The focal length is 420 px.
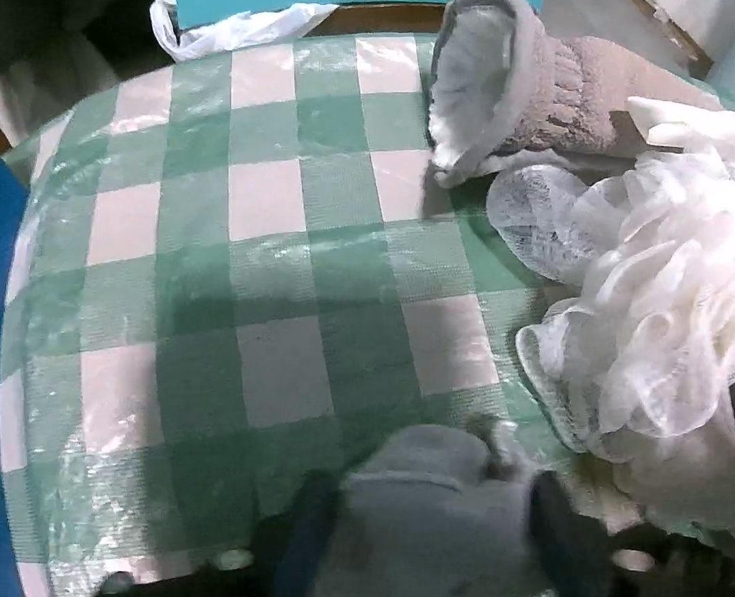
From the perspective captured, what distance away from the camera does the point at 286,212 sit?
0.519 feet

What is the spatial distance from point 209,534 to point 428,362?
94 millimetres

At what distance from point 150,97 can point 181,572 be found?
0.648 ft

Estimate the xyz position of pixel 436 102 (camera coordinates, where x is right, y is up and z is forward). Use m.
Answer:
(0.026, 0.085, 0.164)

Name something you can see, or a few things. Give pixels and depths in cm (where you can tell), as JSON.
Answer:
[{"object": "small grey-blue soft cloth", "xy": [423, 511], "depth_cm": 9.5}, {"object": "white plastic bag", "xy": [225, 31]}, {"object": "pouf", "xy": [692, 305]}, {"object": "checked table", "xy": [267, 290], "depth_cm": 14.6}]

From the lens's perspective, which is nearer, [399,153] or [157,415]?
[157,415]

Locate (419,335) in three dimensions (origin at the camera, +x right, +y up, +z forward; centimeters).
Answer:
(1.8, -1.3, 14.6)

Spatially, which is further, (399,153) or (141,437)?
(399,153)

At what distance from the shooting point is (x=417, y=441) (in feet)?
0.390

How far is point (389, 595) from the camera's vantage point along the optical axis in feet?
0.319

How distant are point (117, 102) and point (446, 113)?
0.157 metres

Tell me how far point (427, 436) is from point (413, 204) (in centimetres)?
9.2

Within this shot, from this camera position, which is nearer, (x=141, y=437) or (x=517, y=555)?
(x=517, y=555)

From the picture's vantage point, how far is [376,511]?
0.322 ft

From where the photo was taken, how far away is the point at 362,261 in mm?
155

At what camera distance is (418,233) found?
162 millimetres

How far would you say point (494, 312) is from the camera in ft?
0.503

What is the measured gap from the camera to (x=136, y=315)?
134 mm
